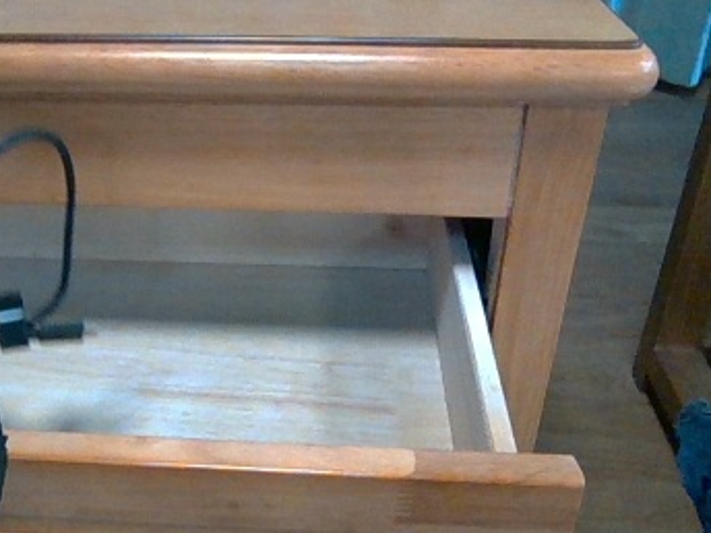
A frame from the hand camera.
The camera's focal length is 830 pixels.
In the depth comparison of the drawer seen at (x=222, y=463) and point (x=637, y=424), the closer one is the drawer seen at (x=222, y=463).
From the viewpoint of this photo, point (x=368, y=141) is 0.392 meters away.
Of point (x=147, y=145) and point (x=116, y=368), the lower depth value goes to point (x=147, y=145).
The depth at point (x=546, y=143) is 0.393 meters.
Comparing point (x=253, y=350) and point (x=526, y=9), the more distant object is point (x=253, y=350).
